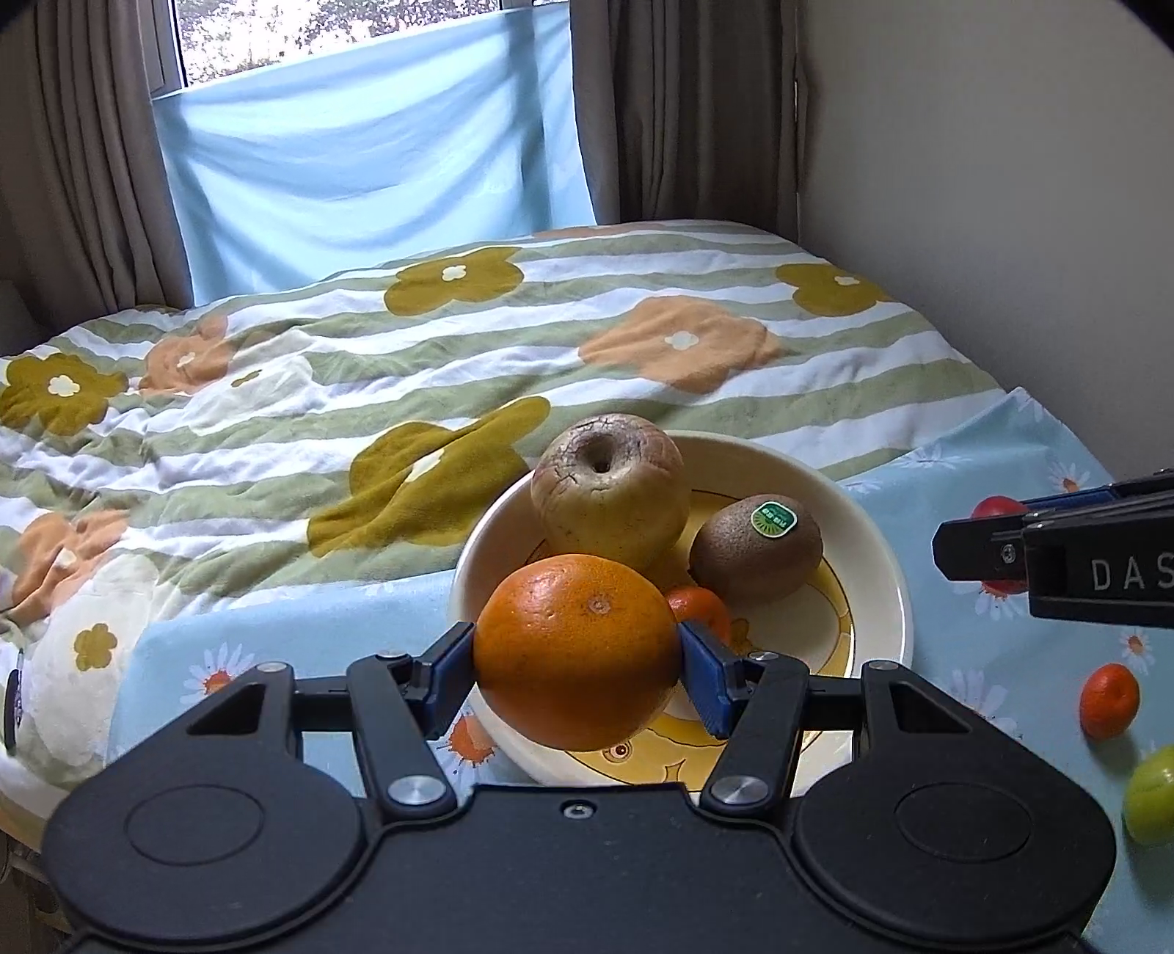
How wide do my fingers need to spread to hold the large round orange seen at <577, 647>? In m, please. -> 0.051 metres
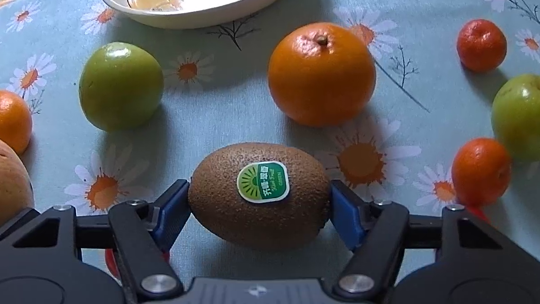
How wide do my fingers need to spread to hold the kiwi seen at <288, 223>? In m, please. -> 0.053 metres
